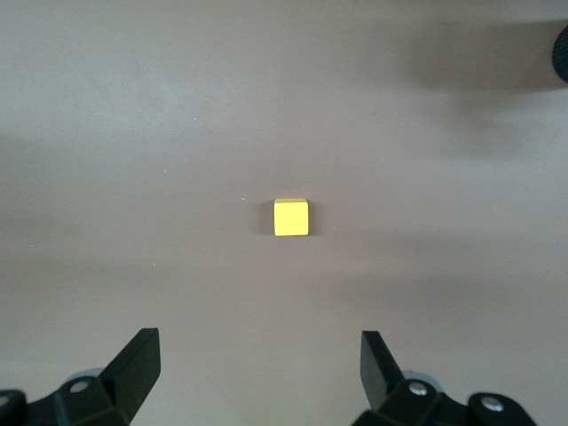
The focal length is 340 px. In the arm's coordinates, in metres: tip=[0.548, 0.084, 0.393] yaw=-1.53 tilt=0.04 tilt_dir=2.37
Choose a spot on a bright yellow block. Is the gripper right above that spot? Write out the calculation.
Bright yellow block: pixel (290, 210)
Spot straight below the gripper: (284, 220)
Gap right in the picture ≈ 0.011 m
Gap up in the picture ≈ 0.014 m
Picture right, in the arm's axes = (cos(yaw), sin(yaw)) = (cos(-1.53), sin(-1.53)) = (0.041, -0.999)
Picture up, in the arm's axes = (-sin(yaw), cos(yaw)) = (0.999, 0.041)
Move = gap right * picture right + gap up * picture up = 0.011 * (0.041, -0.999) + 0.014 * (0.999, 0.041) = (0.014, -0.010) m
New position = tip + move = (0.548, 0.084) + (0.014, -0.010) = (0.562, 0.074) m
Length of the move = sqrt(0.014^2 + (-0.010)^2) = 0.017 m
Lined up (within 0.02 m)? 0.017 < 0.02, so yes
